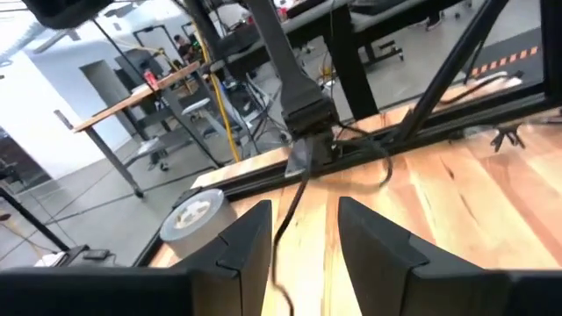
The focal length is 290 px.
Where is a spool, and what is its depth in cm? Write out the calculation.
Position in the image: (204, 215)
Edges: (166, 243), (226, 200)
Span in pixels = √((226 − 166)² + (243 − 200)²) = 74 px
True span ≈ 12.6 cm
Distance from the camera = focal length × true span ÷ span in pixels = 290 × 12.6 ÷ 74 = 49.4 cm
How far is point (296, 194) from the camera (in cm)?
49.9
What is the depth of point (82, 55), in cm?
522.5
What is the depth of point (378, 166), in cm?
48.0
